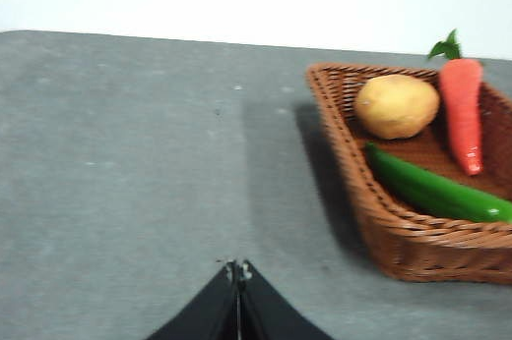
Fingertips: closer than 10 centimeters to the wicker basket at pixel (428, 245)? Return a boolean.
False
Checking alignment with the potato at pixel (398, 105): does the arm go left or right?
right
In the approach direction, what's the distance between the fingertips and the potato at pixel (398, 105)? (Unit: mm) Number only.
295
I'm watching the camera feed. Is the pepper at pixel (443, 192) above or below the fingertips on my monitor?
Above
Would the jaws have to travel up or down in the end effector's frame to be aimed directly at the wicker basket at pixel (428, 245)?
down
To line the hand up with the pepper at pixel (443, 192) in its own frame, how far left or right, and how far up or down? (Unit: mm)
right by 148 / down by 47
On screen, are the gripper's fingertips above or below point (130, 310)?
Above
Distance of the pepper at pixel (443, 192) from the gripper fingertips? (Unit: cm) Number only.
24.4
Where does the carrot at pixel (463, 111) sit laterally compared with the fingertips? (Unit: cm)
right by 21.3
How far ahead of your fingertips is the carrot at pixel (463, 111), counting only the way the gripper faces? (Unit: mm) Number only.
310
